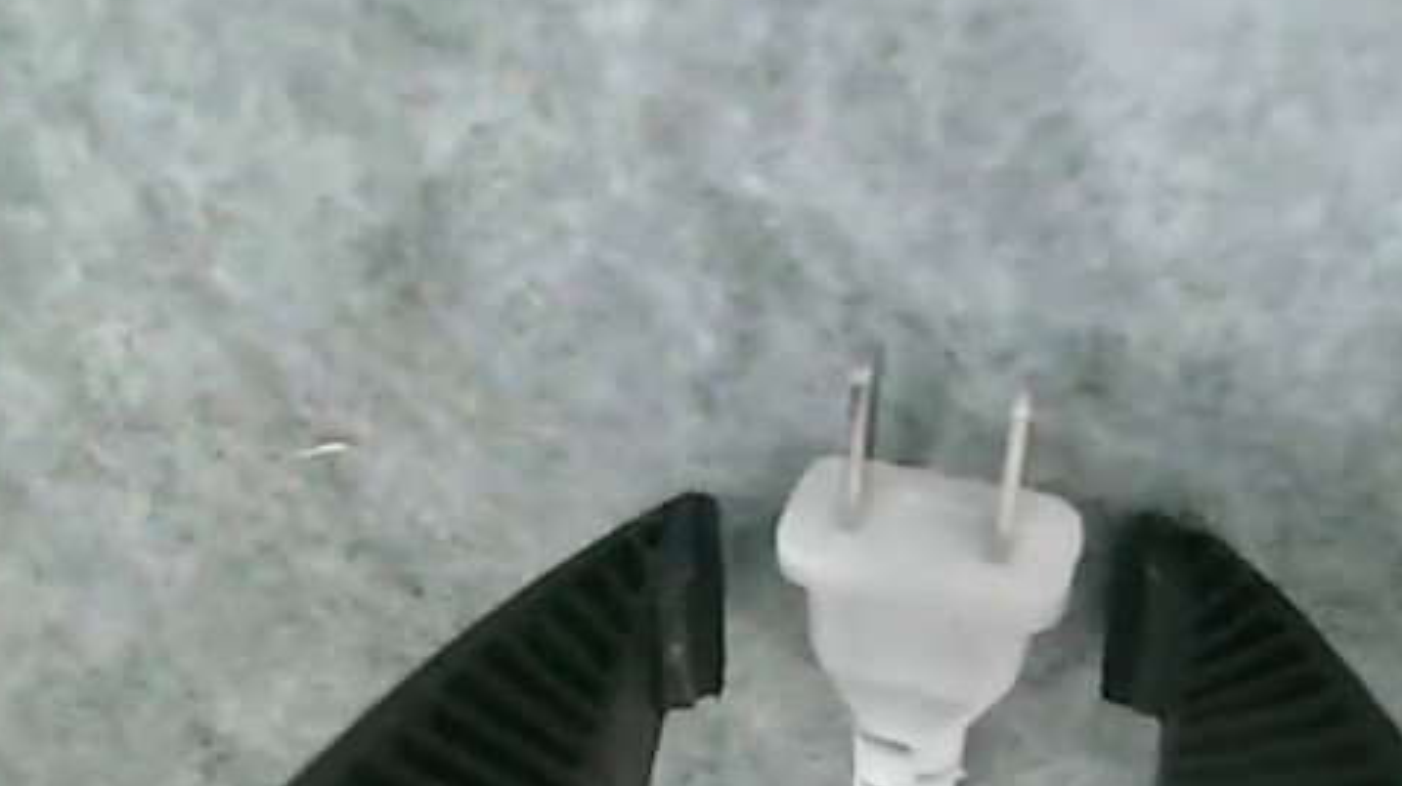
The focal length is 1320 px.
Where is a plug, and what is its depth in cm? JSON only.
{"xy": [931, 555], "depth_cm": 12.1}
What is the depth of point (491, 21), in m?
0.111
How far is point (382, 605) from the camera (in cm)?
14.3
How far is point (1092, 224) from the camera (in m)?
0.112
